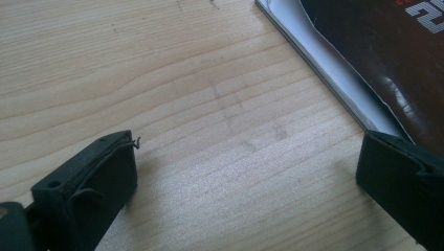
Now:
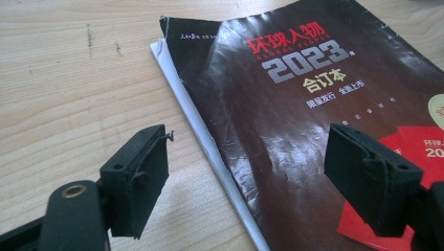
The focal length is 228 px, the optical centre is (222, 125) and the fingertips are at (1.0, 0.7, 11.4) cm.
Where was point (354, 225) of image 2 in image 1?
out of view
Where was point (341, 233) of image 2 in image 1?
out of view
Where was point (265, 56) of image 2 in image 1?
[407, 1]
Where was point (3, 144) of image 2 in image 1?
[103, 117]
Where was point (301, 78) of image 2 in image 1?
out of view
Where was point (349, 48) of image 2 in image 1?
out of view
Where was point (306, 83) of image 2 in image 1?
out of view
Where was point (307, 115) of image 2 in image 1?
out of view
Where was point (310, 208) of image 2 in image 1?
out of view
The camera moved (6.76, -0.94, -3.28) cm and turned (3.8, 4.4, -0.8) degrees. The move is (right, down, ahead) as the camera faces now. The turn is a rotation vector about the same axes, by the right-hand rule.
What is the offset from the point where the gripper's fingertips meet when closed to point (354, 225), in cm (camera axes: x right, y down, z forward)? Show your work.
Same point in image 1: out of view, so can't triangulate
Depth: about 12.2 cm
Right of the camera = (x - centre x) * depth / focal length = (354 - 222) * 12.2 / 228 = 7.1 cm
Down from the camera = (y - centre y) * depth / focal length = (225 - 125) * 12.2 / 228 = 5.4 cm
From the fingertips = (right, down, depth) - fingertips = (7.1, 5.4, 12.2) - (1.0, 0.7, 11.4) = (6.1, 4.7, 0.8) cm
Between the fingers? no
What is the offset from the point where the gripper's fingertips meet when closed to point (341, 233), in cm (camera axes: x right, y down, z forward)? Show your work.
Same point in image 1: out of view, so can't triangulate
Depth: about 11.9 cm
Right of the camera = (x - centre x) * depth / focal length = (341 - 222) * 11.9 / 228 = 6.2 cm
Down from the camera = (y - centre y) * depth / focal length = (233 - 125) * 11.9 / 228 = 5.6 cm
From the fingertips = (right, down, depth) - fingertips = (6.2, 5.6, 11.9) - (1.0, 0.7, 11.4) = (5.2, 4.9, 0.5) cm
Between the fingers? no
